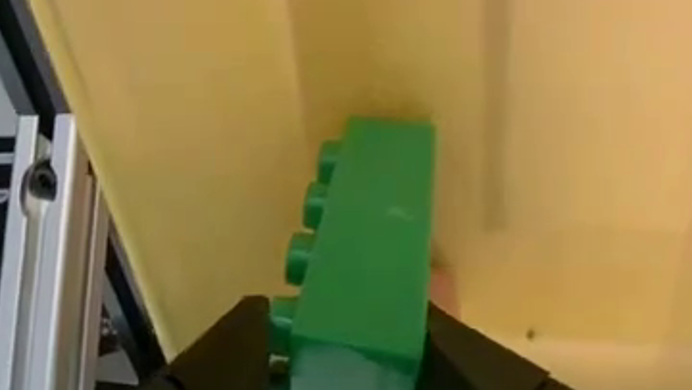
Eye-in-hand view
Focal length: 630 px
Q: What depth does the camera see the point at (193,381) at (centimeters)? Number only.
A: 7.1
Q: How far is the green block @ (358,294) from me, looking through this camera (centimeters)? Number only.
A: 9.4
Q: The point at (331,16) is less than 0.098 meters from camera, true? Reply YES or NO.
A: NO.
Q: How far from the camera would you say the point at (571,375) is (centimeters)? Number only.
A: 17.3
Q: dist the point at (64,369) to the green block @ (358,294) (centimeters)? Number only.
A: 9.6
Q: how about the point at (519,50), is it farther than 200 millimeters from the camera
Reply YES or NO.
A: NO.
